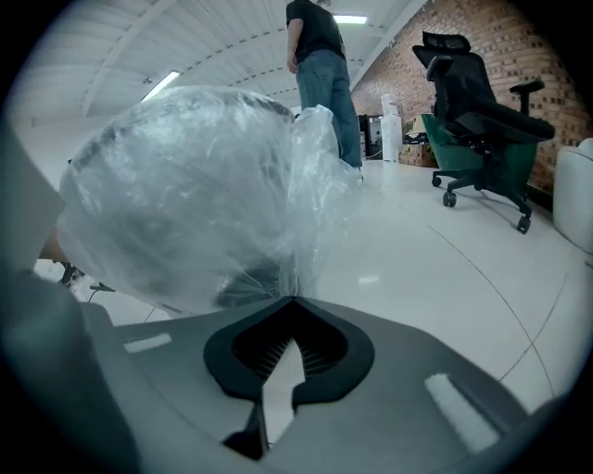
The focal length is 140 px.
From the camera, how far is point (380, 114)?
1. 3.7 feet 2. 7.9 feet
2. 7.9 feet
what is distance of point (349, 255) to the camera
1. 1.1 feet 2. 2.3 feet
1. 1.1 feet
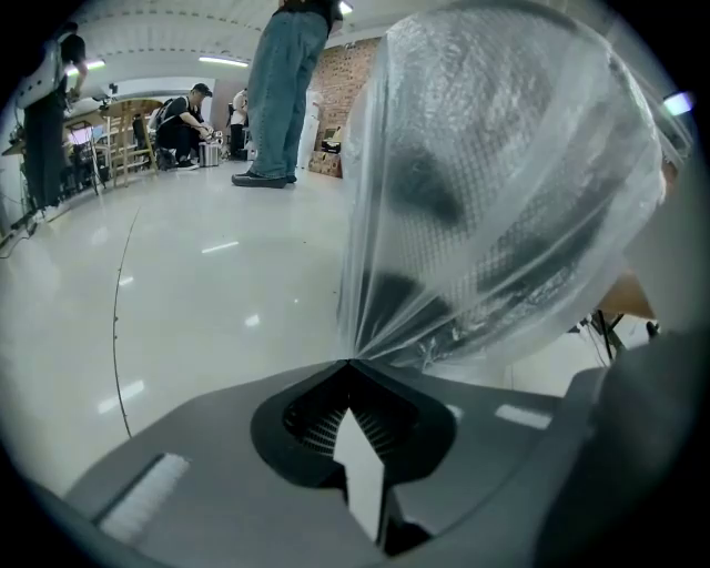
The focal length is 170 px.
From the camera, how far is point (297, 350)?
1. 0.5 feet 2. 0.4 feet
1. 0.5 feet
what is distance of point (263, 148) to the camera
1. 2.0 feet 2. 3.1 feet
1. 2.0 feet
